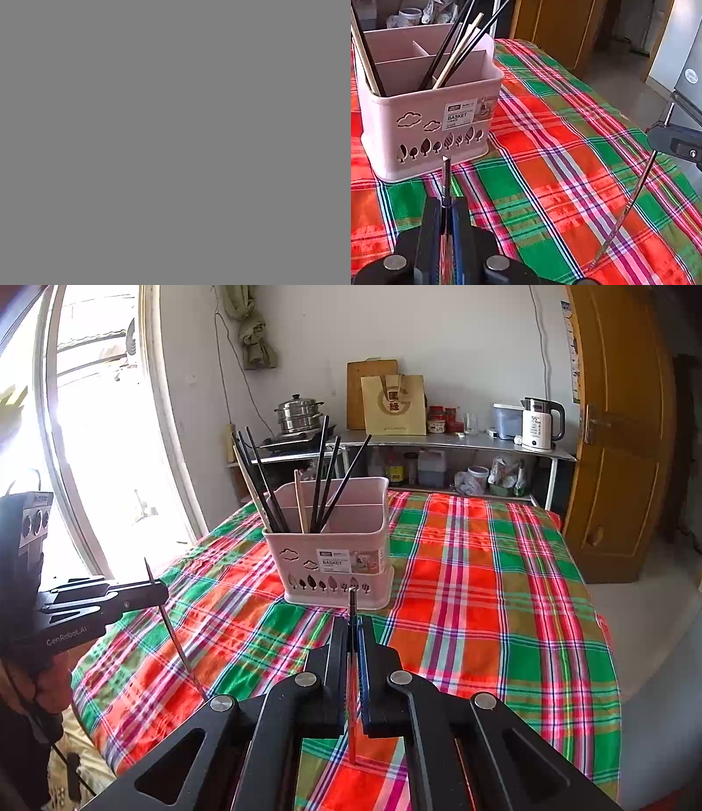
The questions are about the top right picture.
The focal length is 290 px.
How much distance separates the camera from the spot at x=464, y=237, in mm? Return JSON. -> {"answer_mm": 90}
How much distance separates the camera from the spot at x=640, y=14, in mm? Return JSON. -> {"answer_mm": 3508}
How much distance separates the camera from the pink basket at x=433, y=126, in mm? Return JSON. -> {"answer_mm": 285}
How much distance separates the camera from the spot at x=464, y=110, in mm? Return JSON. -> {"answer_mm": 299}
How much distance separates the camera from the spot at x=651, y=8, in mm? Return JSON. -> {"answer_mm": 3571}
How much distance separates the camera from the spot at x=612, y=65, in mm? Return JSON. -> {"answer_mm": 3051}
